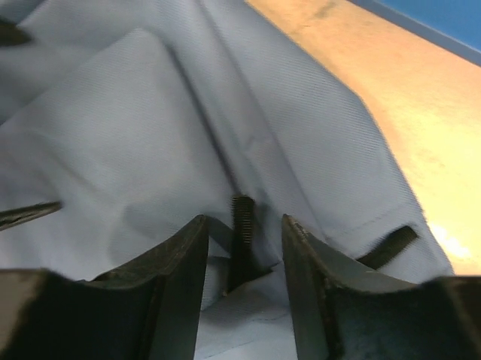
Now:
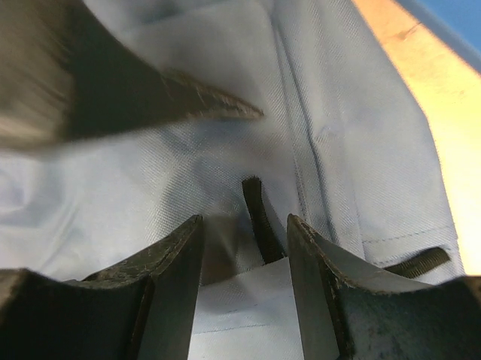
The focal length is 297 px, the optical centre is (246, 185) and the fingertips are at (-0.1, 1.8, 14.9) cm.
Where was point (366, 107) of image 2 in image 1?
[290, 105]
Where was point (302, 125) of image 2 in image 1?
[228, 141]
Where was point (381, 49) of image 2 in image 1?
[290, 40]
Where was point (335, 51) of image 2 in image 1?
[239, 58]
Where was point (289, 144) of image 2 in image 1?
[219, 164]
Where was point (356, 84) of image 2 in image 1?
[272, 85]
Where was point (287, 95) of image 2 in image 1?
[203, 116]
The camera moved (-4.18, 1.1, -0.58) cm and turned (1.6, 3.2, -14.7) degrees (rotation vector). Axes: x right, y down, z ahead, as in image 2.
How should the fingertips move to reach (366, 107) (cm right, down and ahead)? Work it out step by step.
In image 1: (290, 105)
Lens distortion: small
With the camera's turn undone = (290, 105) rotated by (-1.6, -3.2, 14.7) degrees = (291, 126)
Shift in x = 291 - 366 = -75 px
Pixels from centre = 291 - 246 = 45 px
Depth = (focal length * move right - pixels from centre * move ahead) / shift = (297 * (-4.18) - 45 * (-0.58)) / (-75) = (-1241.46 - (-26.1)) / (-75) = -1215.36 / (-75) = 16.2 cm
Right of the camera = (x - centre x) * depth / focal length = (366 - 246) * 16.2 / 297 = 6.5 cm
Down from the camera = (y - centre y) * depth / focal length = (107 - 185) * 16.2 / 297 = -4.3 cm
Offset = (right, down, depth) - fingertips = (6.5, -4.3, 16.2) - (-0.1, 1.8, 14.9) = (6.6, -6.1, 1.3) cm
Would closing now pinch that exact spot? no
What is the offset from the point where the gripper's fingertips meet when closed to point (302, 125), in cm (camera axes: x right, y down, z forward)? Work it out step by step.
In image 1: (228, 141)
Lens distortion: small
With the camera's turn undone = (228, 141) rotated by (-1.6, -3.2, 14.7) degrees = (222, 144)
Shift in x = 222 - 302 = -80 px
Pixels from centre = 222 - 246 = -24 px
Depth = (focal length * move right - pixels from centre * move ahead) / shift = (297 * (-4.18) - (-24) * (-0.58)) / (-80) = (-1241.46 - 13.92) / (-80) = -1255.38 / (-80) = 15.7 cm
Right of the camera = (x - centre x) * depth / focal length = (302 - 246) * 15.7 / 297 = 3.0 cm
Down from the camera = (y - centre y) * depth / focal length = (125 - 185) * 15.7 / 297 = -3.2 cm
Offset = (right, down, depth) - fingertips = (3.0, -3.2, 15.7) - (-0.1, 1.8, 14.9) = (3.1, -5.0, 0.8) cm
Would closing now pinch that exact spot? no
